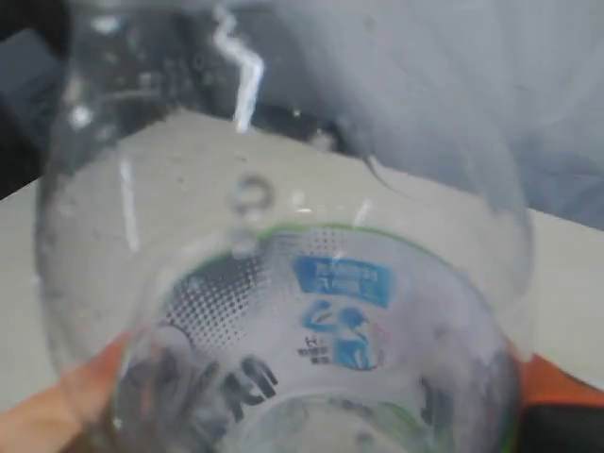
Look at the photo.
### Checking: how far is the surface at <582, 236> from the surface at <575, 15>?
19.1 cm

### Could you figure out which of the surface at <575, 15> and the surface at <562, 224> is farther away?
the surface at <562, 224>

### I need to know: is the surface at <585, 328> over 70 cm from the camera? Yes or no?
no

